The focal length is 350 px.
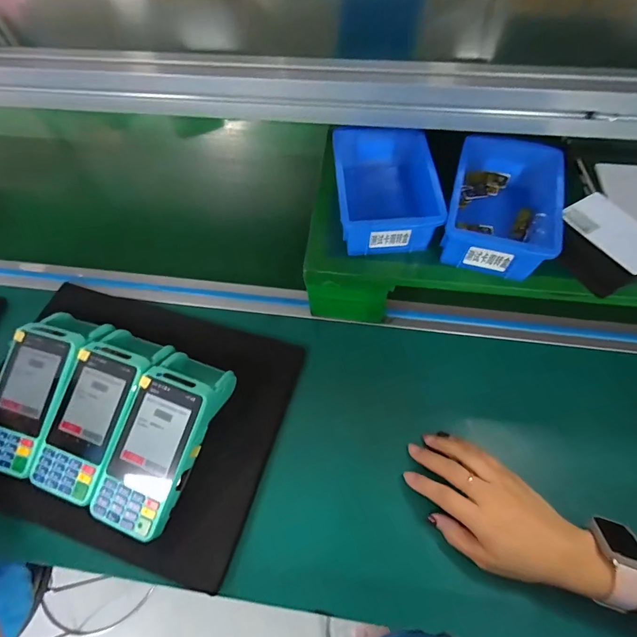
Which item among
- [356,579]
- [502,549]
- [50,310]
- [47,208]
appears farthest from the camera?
[47,208]

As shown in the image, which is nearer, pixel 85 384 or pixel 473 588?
pixel 473 588

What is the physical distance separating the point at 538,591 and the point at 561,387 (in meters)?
0.224

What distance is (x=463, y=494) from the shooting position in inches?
13.04

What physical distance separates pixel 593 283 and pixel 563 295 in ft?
0.084

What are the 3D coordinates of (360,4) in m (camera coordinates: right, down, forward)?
(0.183, -1.371, 1.536)

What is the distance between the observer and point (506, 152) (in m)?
0.381

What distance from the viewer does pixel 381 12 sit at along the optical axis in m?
1.491

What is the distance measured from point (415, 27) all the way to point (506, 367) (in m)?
1.560

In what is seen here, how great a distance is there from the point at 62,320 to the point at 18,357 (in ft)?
0.194

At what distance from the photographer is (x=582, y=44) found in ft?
1.955

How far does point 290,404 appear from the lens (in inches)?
16.41

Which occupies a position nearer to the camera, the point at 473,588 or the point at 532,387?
the point at 473,588

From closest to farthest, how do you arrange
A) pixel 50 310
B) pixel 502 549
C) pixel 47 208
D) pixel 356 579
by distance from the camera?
pixel 502 549, pixel 356 579, pixel 50 310, pixel 47 208

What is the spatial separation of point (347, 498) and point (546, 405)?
0.269 metres

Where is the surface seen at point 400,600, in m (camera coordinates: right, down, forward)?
(0.077, 0.266, 0.331)

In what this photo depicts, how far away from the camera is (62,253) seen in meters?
0.800

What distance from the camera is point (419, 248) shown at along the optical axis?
0.362 m

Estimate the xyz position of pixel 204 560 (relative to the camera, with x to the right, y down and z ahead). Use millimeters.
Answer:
(-110, 232, 337)

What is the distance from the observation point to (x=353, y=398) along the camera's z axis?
0.414 metres

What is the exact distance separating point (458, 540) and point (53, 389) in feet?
1.407

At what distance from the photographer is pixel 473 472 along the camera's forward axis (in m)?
0.338
